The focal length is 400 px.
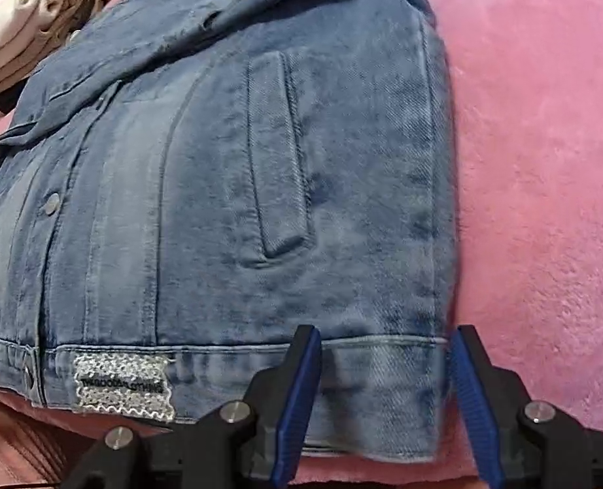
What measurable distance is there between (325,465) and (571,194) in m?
0.133

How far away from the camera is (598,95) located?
12.1 cm

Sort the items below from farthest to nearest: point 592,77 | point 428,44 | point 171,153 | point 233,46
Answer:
point 233,46 → point 171,153 → point 428,44 → point 592,77

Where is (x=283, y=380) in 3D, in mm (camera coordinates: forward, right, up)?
(94, -5, -33)

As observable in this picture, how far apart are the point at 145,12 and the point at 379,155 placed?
38.6 centimetres

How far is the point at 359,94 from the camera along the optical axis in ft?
0.581

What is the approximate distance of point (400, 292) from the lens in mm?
133

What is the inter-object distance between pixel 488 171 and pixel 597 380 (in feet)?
0.280

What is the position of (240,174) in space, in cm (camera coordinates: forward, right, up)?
(18.7, -3.0, 3.3)

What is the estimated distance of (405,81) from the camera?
16.8 centimetres

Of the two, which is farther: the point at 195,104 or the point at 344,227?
the point at 195,104

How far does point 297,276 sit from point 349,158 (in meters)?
0.053

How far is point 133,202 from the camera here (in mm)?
218

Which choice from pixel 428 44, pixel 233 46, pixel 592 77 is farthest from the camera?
pixel 233 46

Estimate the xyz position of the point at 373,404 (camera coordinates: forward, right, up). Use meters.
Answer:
(0.122, 0.022, -0.052)

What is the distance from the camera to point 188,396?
166 millimetres

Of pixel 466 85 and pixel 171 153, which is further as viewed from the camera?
pixel 171 153

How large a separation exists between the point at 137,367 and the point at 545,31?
0.841 feet

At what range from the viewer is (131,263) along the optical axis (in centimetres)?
20.4

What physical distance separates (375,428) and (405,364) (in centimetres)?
2.4

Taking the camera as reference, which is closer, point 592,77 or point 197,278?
point 592,77

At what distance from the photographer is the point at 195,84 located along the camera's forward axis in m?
0.234

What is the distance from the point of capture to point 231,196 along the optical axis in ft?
0.611
